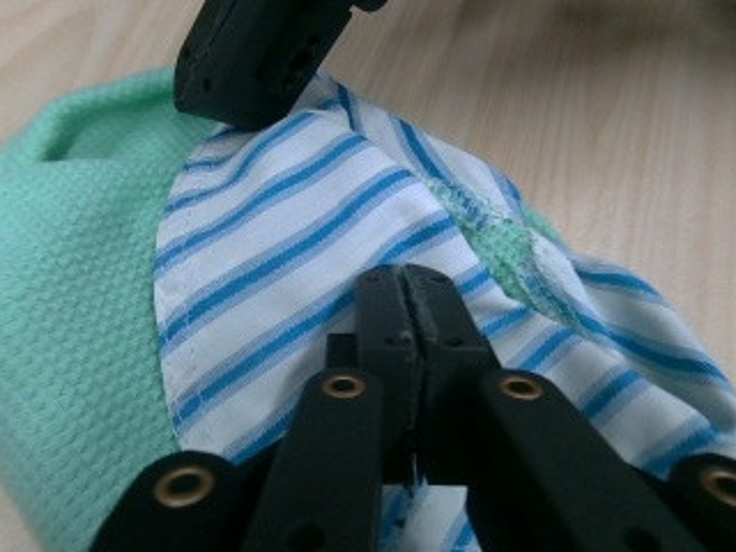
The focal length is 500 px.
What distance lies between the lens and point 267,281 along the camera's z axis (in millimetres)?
91

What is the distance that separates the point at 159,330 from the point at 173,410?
0.57 inches

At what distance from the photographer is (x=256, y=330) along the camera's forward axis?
0.089 meters

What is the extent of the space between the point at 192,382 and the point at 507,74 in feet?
0.476

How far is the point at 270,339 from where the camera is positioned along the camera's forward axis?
0.290ft

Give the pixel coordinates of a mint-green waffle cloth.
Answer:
(8, 300)

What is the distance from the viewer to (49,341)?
82 mm

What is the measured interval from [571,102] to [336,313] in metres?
0.126

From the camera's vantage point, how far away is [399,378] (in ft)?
0.231

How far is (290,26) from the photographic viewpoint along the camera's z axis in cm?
10.6

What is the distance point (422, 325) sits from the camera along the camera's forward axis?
76 millimetres

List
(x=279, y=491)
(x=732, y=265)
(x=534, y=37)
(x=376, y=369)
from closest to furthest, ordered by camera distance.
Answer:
1. (x=279, y=491)
2. (x=376, y=369)
3. (x=732, y=265)
4. (x=534, y=37)

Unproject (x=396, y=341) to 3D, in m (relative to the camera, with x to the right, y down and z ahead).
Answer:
(0.004, 0.009, 0.072)

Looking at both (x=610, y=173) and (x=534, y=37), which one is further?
(x=534, y=37)

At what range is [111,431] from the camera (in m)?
0.078

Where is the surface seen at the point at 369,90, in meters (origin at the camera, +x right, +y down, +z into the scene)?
(0.000, -0.060, 0.162)

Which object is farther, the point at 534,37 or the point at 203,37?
the point at 534,37
